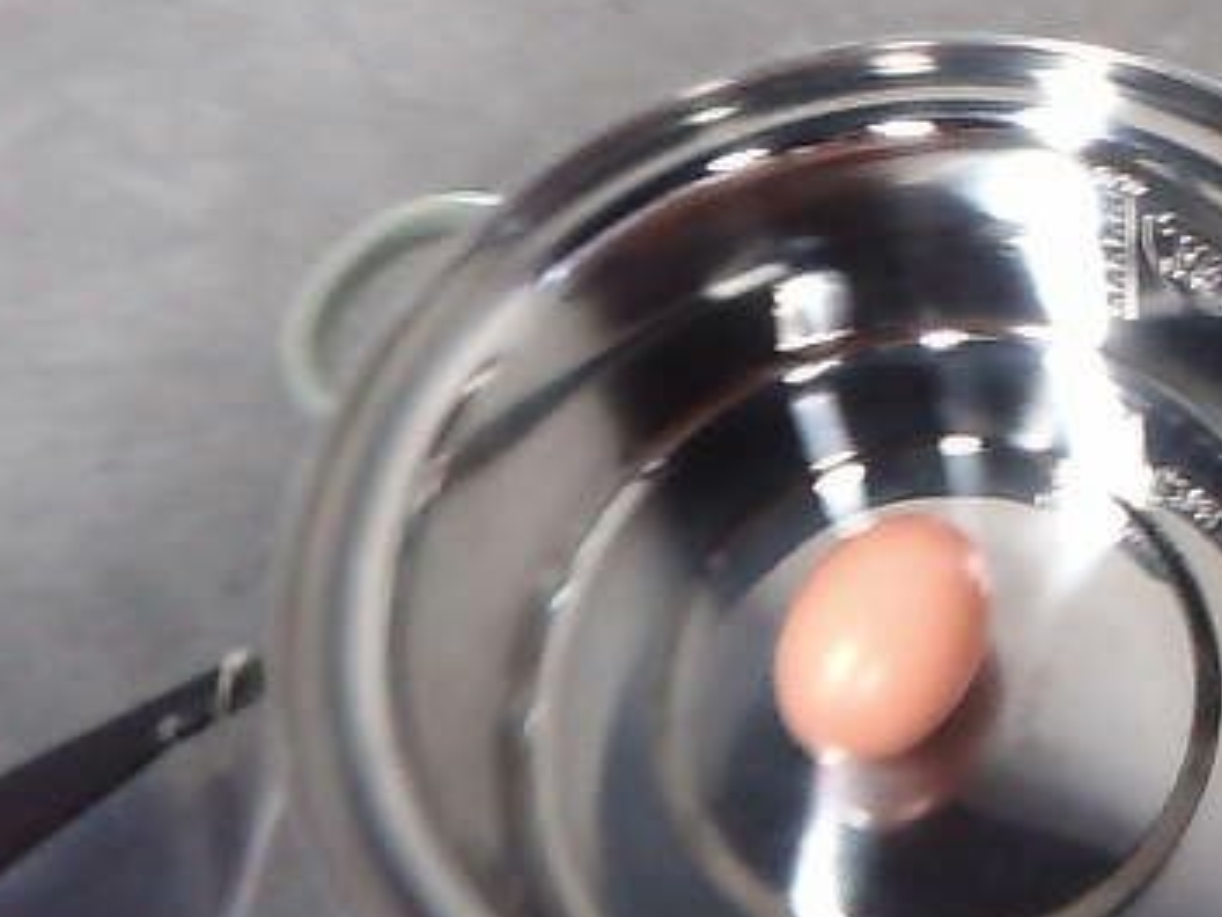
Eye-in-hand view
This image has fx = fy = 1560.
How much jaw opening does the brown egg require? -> Maybe 0.044 meters.
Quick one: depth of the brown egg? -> It's 0.333 meters away.
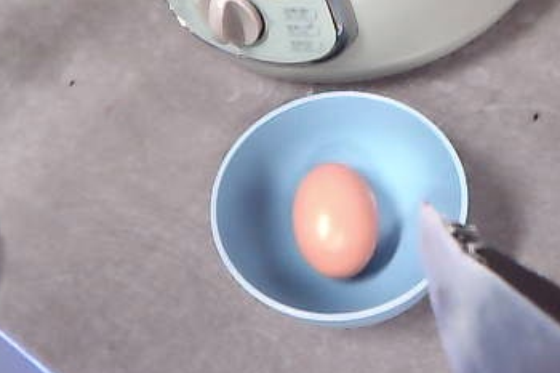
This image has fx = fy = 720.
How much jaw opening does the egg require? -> Maybe 0.043 meters.
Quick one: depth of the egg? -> It's 0.359 meters away.
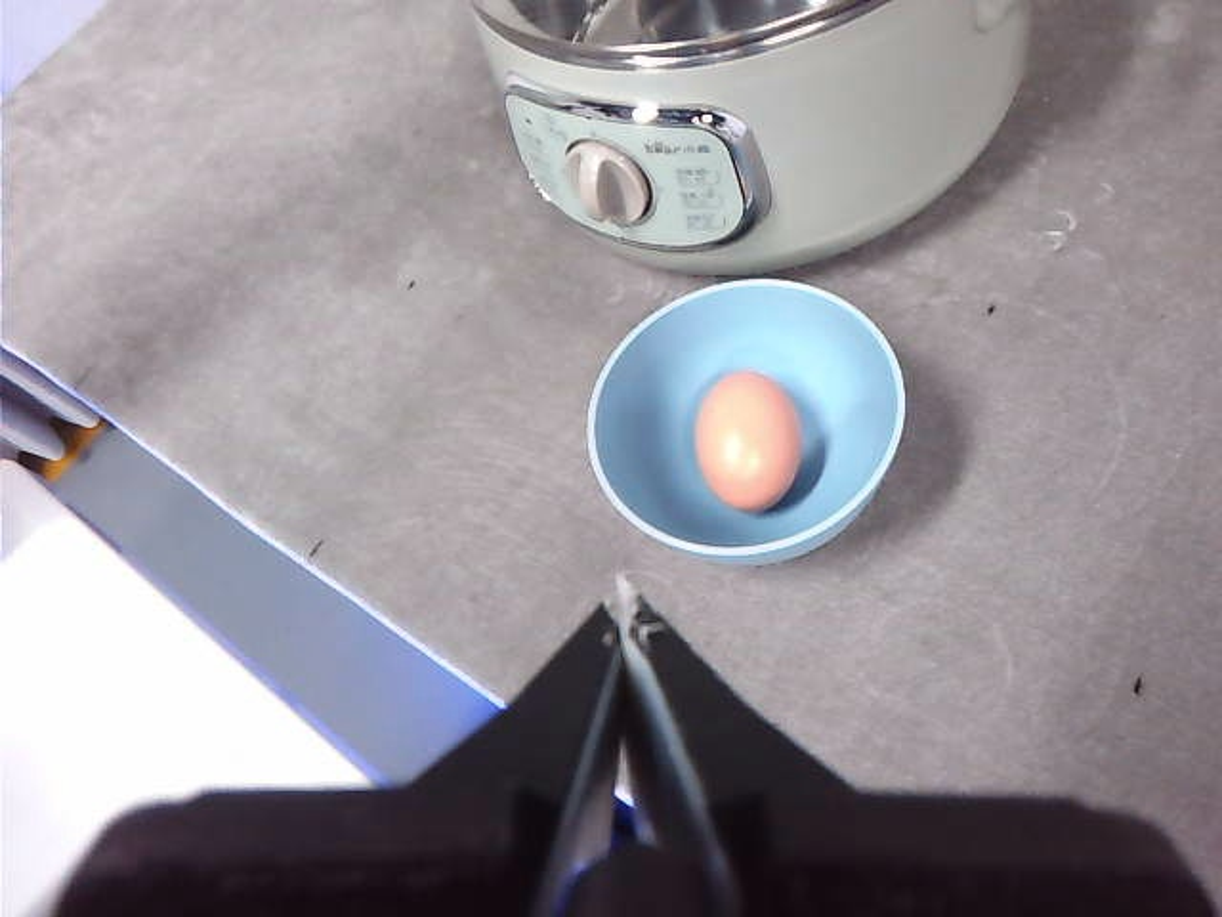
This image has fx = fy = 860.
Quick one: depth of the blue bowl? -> It's 0.360 meters away.
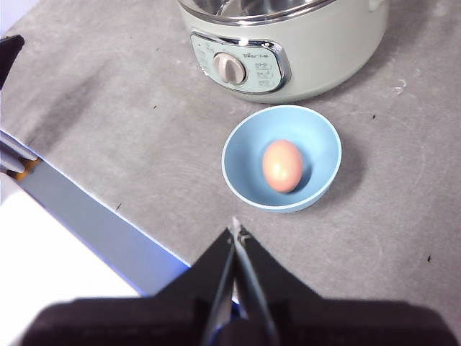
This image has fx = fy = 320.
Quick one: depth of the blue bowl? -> It's 0.362 meters away.
